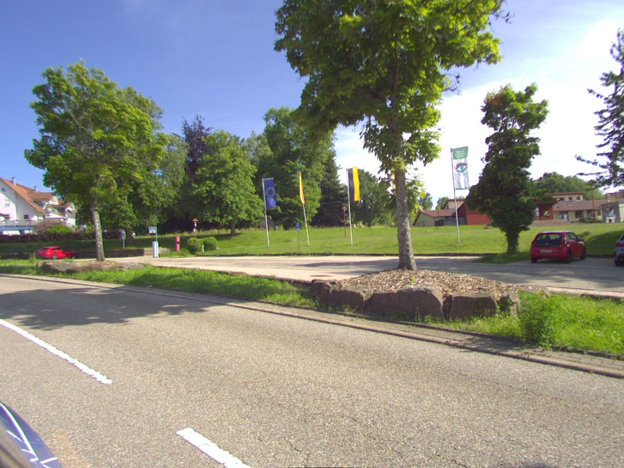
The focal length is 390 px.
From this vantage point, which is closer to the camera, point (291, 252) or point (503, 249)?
point (503, 249)

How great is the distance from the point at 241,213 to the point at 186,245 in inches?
333

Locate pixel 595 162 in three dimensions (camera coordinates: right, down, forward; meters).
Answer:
(15.76, -3.84, 21.08)

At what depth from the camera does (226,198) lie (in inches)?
1890

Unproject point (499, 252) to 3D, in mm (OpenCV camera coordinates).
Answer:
(11714, 1146, 23827)

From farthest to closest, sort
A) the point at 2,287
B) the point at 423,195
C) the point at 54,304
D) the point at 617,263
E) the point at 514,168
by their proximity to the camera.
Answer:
the point at 514,168
the point at 617,263
the point at 2,287
the point at 54,304
the point at 423,195

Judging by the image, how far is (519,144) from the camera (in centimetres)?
2081

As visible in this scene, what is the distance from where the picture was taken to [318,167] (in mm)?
76383

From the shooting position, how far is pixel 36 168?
60.5 feet

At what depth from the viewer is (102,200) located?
1817 cm

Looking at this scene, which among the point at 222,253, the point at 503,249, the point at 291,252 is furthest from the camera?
the point at 222,253

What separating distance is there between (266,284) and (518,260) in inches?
578

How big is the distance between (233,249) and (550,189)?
32.0 m

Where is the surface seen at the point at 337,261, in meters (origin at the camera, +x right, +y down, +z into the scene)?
(1.75, 1.79, 25.91)

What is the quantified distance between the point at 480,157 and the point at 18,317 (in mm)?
22599

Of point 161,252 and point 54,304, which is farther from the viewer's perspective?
point 161,252

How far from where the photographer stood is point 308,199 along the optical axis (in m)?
67.5

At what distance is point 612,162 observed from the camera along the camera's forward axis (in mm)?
20254

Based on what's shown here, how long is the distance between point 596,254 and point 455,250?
9035mm

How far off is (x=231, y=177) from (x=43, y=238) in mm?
35444

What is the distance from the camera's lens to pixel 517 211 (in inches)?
808

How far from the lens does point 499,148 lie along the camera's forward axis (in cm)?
2131
